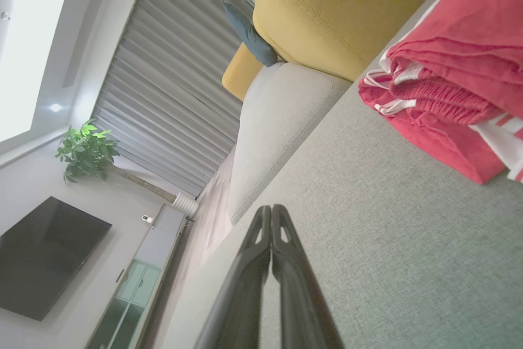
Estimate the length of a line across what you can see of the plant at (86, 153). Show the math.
Physical size ≈ 71.8 cm
Edge pixels: (84, 123), (88, 176)
Size in the image = √((88 − 84)² + (176 − 123)²) = 53 px
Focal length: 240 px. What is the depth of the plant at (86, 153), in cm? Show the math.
Distance = focal length × physical size / size in the image = 240 × 71.8 / 53 = 325.1 cm
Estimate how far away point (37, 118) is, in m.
3.033
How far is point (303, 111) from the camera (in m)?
0.657
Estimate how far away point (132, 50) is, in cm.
327.5
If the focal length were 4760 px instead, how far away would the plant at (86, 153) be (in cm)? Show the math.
Distance = focal length × physical size / size in the image = 4760 × 71.8 / 53 = 6448.5 cm
